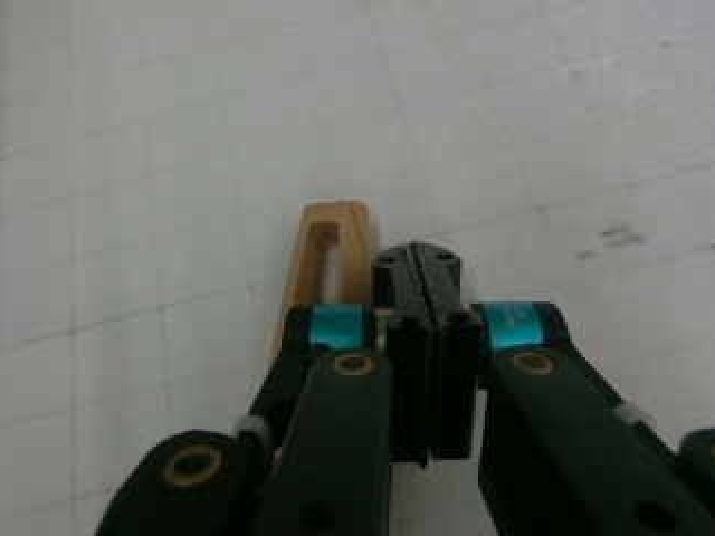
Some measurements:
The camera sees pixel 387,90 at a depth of 13 cm.
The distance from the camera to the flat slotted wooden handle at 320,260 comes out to 11 cm.
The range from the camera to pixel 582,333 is 11 cm.
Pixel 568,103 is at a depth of 13 cm.
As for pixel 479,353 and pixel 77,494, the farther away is pixel 77,494.
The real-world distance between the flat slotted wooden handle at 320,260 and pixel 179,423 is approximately 5 cm.
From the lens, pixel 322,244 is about 11 cm away.
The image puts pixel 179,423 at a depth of 11 cm.
